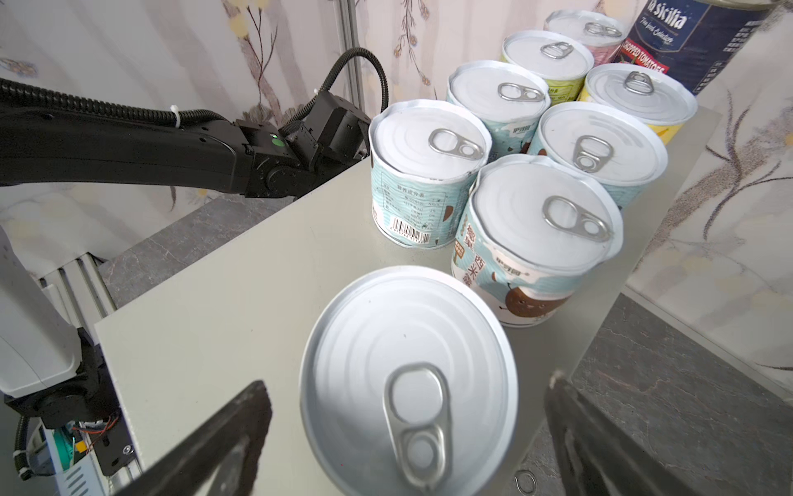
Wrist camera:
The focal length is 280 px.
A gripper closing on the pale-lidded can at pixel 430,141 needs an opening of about 0.06 m.
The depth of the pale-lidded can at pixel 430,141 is 0.17 m.
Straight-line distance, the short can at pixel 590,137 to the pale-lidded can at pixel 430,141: 0.10 m.
